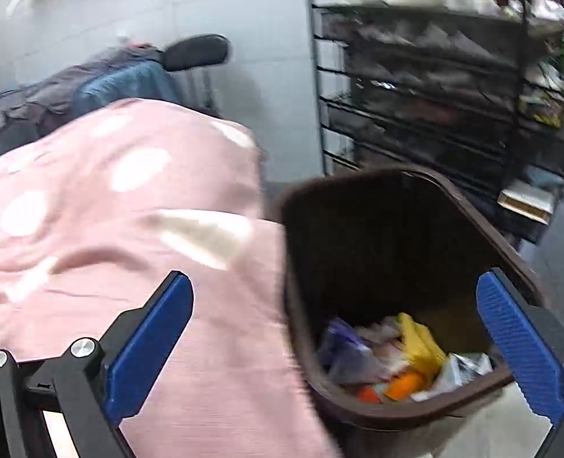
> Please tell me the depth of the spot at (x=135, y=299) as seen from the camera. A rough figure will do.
Roughly 21 cm
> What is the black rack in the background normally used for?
Storing things on shelves
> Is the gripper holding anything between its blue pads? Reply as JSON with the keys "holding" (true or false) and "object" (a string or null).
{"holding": false, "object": null}
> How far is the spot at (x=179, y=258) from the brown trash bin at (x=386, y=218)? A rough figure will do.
Roughly 30 cm
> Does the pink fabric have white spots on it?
Yes, the pink fabric has white spots.
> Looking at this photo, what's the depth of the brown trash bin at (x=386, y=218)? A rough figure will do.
Roughly 45 cm
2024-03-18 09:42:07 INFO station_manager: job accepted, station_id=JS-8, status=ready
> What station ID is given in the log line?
JS-8
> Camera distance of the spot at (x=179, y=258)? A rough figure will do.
Roughly 24 cm
